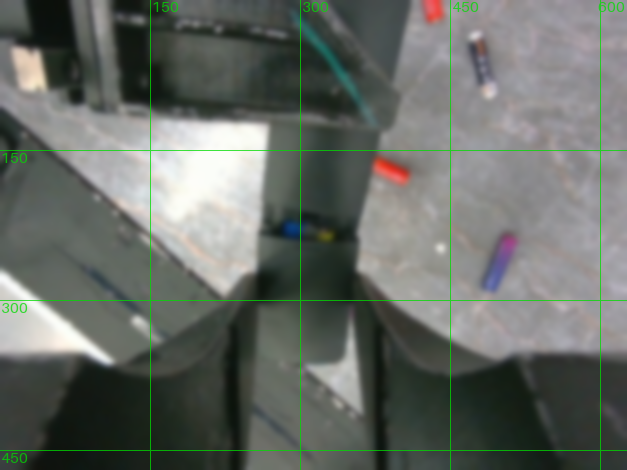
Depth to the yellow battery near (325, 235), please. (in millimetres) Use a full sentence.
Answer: In this image, the depth of the yellow battery near (325, 235) is roughly 142 millimeters.
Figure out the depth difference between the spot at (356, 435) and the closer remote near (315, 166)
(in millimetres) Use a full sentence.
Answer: Behind the remote near (315, 166), at a greater camera distance, sits the spot at (356, 435), by 200 millimeters.
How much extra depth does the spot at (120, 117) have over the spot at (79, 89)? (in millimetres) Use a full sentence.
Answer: With the spot at (79, 89) set to zero depth, the spot at (120, 117) sits at 185 millimeters.
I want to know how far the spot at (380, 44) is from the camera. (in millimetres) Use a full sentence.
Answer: The distance between the camera and the spot at (380, 44) comes out to 116 millimeters.
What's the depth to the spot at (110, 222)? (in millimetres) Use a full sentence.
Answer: The range from the camera to the spot at (110, 222) is 312 millimeters.
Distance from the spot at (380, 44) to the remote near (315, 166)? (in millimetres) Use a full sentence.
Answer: The remote near (315, 166) and the spot at (380, 44) are 43 millimeters apart.
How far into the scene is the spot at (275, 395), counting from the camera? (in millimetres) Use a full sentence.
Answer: From the viewpoint of this photo, the spot at (275, 395) is 331 millimeters away.
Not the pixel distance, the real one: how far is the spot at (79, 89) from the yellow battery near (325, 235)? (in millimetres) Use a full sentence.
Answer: The vector from the spot at (79, 89) to the yellow battery near (325, 235) has a length of 89 millimeters.
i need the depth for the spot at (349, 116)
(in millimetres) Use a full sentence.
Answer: The distance between the camera and the spot at (349, 116) comes out to 118 millimeters.
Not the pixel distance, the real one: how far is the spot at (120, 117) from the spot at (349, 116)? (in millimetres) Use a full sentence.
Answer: Measured point to point, the spot at (120, 117) and the spot at (349, 116) are 241 millimeters apart.
